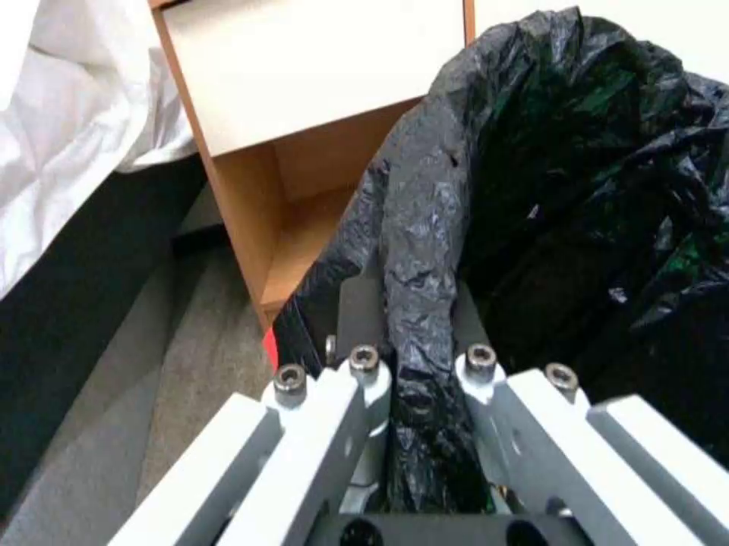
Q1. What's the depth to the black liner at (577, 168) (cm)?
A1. ~17.9 cm

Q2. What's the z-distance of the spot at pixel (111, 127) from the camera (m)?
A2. ~0.350 m

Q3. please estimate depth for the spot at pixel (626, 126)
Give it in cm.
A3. ~16.9 cm

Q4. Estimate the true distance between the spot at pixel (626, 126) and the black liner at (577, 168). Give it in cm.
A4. ~2.4 cm

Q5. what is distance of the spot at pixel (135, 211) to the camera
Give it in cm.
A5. ~48.7 cm

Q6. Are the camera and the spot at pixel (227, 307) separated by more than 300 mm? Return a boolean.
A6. true

